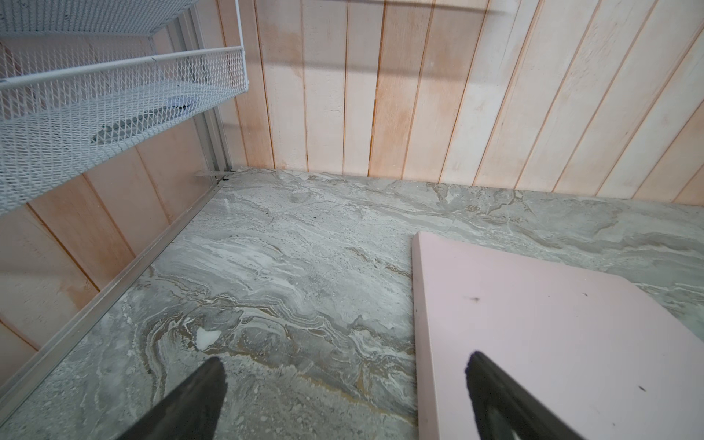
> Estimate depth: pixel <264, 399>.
17.8 centimeters
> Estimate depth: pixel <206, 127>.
43.4 centimeters
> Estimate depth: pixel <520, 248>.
31.5 centimeters
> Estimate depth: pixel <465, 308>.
22.9 centimeters
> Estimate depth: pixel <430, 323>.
21.0 centimeters
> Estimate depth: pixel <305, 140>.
45.7 centimeters
